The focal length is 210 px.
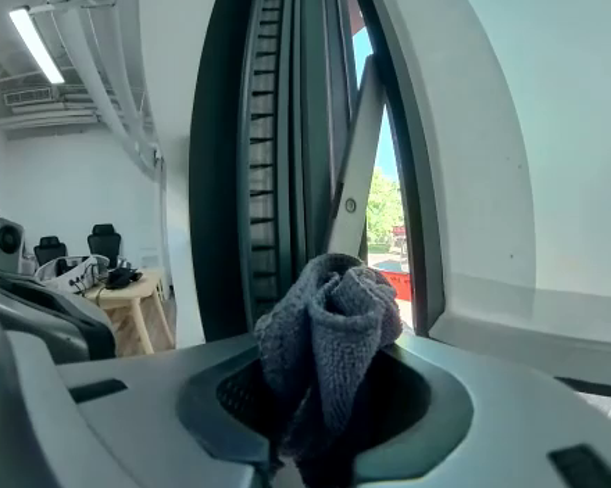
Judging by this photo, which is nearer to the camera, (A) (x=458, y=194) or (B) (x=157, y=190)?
(A) (x=458, y=194)

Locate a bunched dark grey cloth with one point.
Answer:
(327,344)

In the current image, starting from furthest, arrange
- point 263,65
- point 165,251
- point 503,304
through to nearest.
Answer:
point 165,251 → point 503,304 → point 263,65

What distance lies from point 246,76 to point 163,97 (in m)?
1.342

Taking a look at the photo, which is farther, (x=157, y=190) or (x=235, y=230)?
(x=157, y=190)

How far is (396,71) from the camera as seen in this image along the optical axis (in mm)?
141

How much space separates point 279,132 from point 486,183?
0.585 feet

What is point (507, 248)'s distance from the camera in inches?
5.41

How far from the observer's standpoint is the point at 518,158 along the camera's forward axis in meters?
0.112

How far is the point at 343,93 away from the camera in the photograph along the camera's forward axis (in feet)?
0.578

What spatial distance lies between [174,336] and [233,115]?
2223mm

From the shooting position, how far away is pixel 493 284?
0.154 meters

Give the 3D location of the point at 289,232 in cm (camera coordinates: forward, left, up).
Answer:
(11.5, 0.9, 0.6)

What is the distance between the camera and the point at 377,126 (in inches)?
6.25

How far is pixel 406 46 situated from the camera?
0.485 feet

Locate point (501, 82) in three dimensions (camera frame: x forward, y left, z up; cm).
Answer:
(9.9, -16.1, 13.4)

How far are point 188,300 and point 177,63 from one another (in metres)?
2.364

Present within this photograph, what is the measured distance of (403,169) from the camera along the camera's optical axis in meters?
0.168
